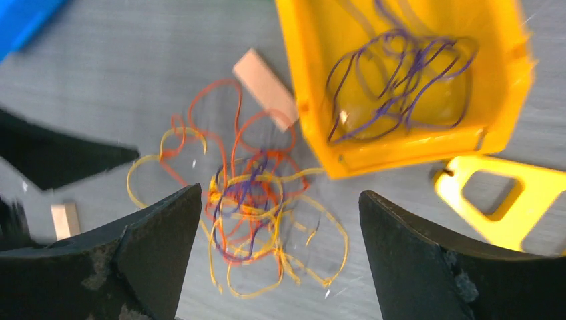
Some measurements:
<question>Would you say the gripper sits to the left of the small wooden block located at (252, 71)? Answer yes or no.</question>
<answer>No.</answer>
<question>So, is the yellow bin located at (325, 33) currently right of my fingers? Answer yes or no.</question>
<answer>Yes.</answer>
<question>If the gripper were moved 300 mm forward, would its fingertips pass beyond the small wooden block located at (252, 71)? Answer yes or no.</question>
<answer>Yes.</answer>
